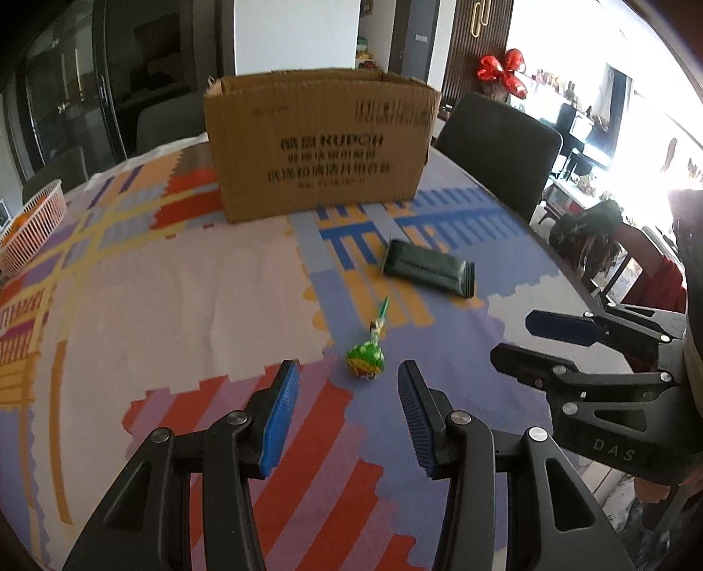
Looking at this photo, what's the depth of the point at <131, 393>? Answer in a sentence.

The point at <131, 393> appears at a camera distance of 6.0 inches.

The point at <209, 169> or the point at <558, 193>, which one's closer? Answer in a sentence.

Out of the point at <558, 193> and the point at <209, 169>, closest to the camera is the point at <209, 169>.

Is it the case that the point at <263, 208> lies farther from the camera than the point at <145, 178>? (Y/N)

N

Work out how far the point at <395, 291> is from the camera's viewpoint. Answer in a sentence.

The distance from the camera to the point at <395, 291> is 9.2 inches.

